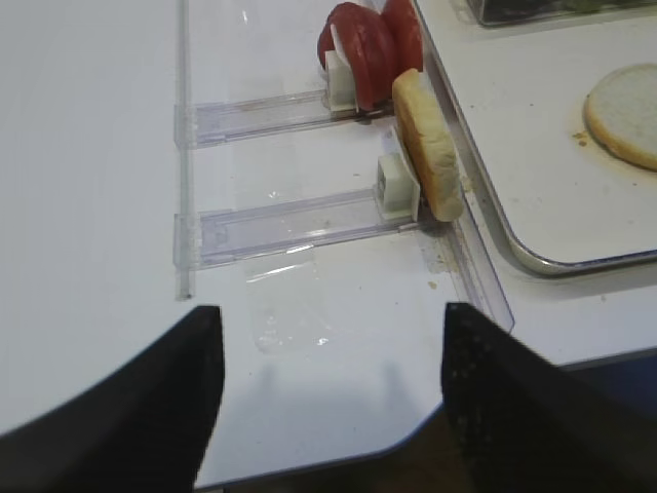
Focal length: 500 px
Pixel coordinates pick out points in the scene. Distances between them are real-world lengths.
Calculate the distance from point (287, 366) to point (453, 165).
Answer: about 14 centimeters
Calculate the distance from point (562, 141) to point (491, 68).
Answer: about 8 centimeters
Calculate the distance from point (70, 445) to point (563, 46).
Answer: about 44 centimeters
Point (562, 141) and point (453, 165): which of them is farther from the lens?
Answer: point (562, 141)
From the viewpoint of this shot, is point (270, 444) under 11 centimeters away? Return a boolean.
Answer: false
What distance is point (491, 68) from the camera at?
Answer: about 39 centimeters
